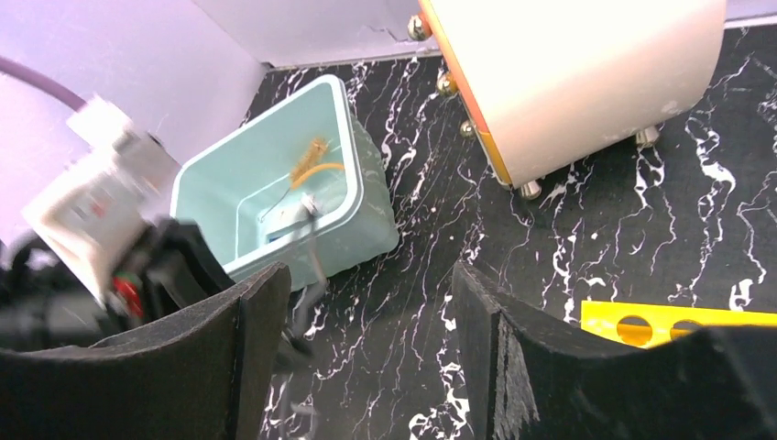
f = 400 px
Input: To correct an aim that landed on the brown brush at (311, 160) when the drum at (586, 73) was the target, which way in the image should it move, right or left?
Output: right
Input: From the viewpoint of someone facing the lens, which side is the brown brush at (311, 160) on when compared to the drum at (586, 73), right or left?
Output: right
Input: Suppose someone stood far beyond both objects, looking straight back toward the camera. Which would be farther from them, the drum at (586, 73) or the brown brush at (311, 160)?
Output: the drum
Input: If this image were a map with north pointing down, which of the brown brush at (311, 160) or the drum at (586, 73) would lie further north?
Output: the brown brush
